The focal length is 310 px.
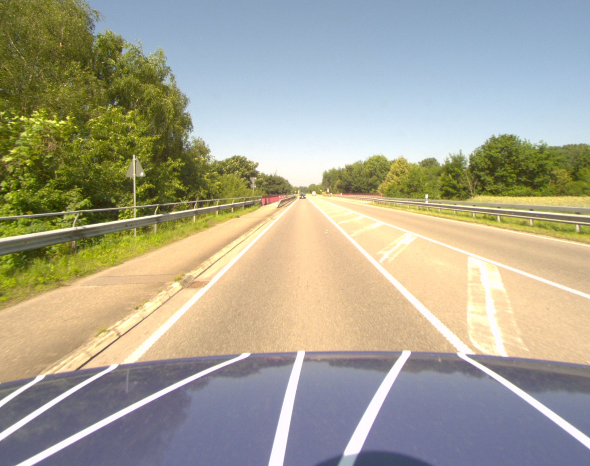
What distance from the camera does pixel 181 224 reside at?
1549cm

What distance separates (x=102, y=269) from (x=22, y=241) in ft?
5.75

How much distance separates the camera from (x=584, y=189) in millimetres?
46222

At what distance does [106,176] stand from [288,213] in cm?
1511

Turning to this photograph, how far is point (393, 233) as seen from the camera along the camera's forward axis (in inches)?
476

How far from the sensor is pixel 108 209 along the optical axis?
1115cm

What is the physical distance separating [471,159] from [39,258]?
4985 cm

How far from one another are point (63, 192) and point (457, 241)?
12.7 m

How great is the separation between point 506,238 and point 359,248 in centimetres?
530

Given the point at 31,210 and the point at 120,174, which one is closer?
the point at 31,210

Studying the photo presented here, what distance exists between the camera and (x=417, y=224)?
14.6m

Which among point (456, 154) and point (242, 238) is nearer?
point (242, 238)

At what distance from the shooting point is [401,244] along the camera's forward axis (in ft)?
31.3

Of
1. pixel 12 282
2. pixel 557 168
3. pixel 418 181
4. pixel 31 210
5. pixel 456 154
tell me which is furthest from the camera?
pixel 557 168

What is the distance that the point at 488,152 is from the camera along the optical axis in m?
41.7

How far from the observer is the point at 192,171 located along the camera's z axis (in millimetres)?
22258

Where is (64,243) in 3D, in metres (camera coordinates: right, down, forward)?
(-5.10, 0.20, 7.10)

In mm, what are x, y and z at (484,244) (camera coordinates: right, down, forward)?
(5584, 314, 9171)

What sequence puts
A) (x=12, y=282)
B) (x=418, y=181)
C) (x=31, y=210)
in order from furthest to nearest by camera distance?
(x=418, y=181)
(x=31, y=210)
(x=12, y=282)

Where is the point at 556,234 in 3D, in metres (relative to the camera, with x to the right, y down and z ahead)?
(8.50, 0.03, 10.00)

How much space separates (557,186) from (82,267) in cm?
5757

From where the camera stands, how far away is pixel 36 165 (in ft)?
27.9

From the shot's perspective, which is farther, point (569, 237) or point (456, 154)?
point (456, 154)
